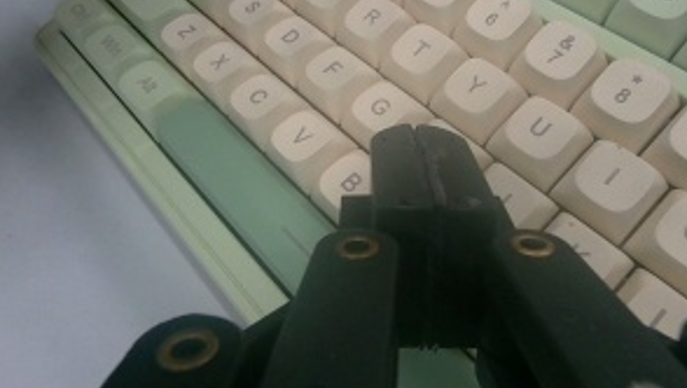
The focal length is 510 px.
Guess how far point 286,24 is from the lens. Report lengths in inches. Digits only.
5.7
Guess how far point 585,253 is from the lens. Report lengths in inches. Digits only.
3.9
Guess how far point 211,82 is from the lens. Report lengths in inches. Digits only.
5.6
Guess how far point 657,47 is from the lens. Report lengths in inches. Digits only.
4.5
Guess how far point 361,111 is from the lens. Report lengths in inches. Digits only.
4.9
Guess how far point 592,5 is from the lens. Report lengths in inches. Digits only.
4.8
